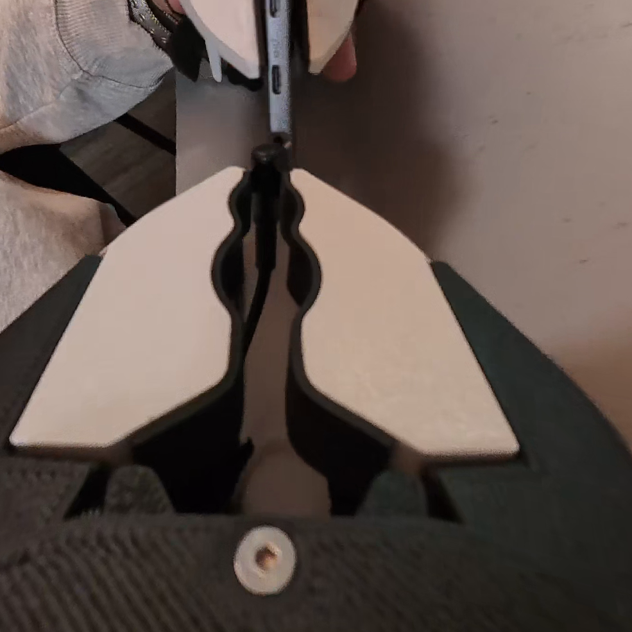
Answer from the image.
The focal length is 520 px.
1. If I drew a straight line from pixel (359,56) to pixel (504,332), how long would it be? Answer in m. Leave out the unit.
0.188
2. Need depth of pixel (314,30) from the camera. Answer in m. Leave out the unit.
0.129
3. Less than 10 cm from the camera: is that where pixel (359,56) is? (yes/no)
No
